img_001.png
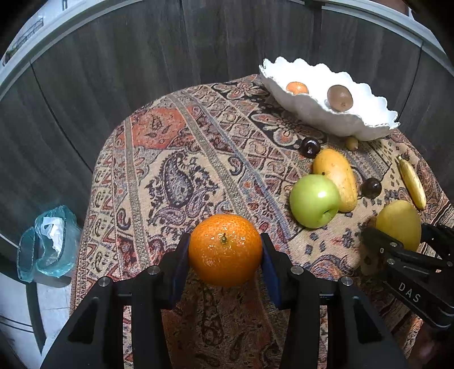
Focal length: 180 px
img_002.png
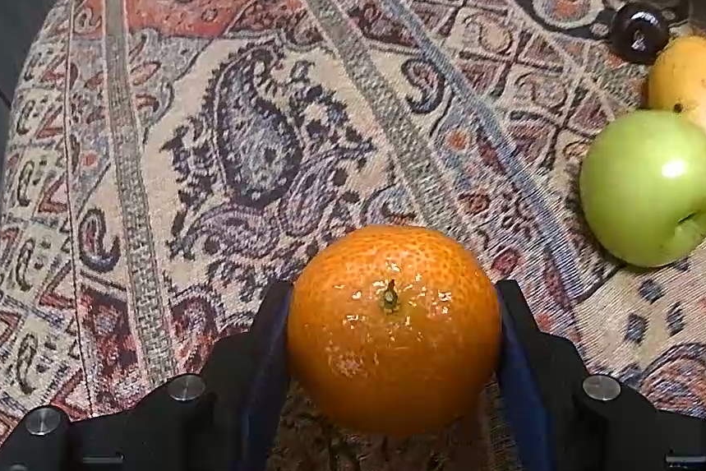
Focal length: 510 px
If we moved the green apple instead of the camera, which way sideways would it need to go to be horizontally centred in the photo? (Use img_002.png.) Left.
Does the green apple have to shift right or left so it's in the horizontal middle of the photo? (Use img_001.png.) Left.
